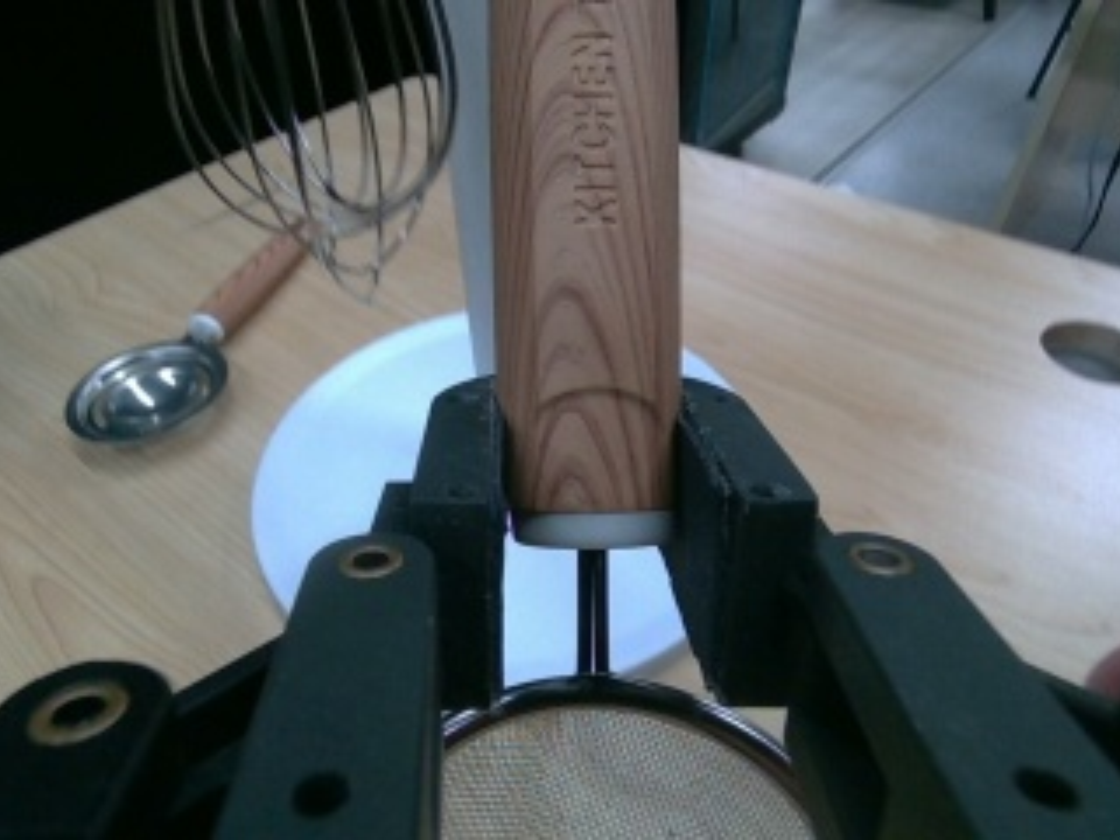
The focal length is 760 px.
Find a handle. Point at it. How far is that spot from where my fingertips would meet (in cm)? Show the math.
Where the fingertips would meet: pixel (597, 464), depth ~ 11.2 cm
Handle: pixel (586, 229), depth ~ 9.4 cm
Ahead = object depth - fingertip depth = 9.4 - 11.2 = -1.8 cm
Right of the fingertips ~ -0.3 cm
Down from the fingertips ~ -3.0 cm
Straight-line distance = sqrt(ahead**2 + right**2 + down**2) = sqrt((-1.8)**2 + (-0.3)**2 + (-3.0)**2) = 3.5 cm
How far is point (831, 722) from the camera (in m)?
0.07
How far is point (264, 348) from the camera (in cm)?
39.2
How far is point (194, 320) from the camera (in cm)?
38.1
